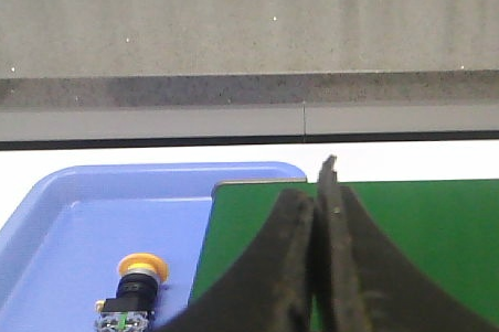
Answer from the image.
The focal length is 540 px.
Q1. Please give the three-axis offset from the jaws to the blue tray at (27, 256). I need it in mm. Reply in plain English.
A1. Estimate: 234 mm to the left, 210 mm down and 289 mm forward.

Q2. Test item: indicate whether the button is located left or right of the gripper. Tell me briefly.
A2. Left for the button.

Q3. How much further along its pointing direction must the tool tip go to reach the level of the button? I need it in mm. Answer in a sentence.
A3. I'd say 213 mm.

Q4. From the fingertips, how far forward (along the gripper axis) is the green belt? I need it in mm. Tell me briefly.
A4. 228 mm or so.

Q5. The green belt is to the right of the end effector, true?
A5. Yes

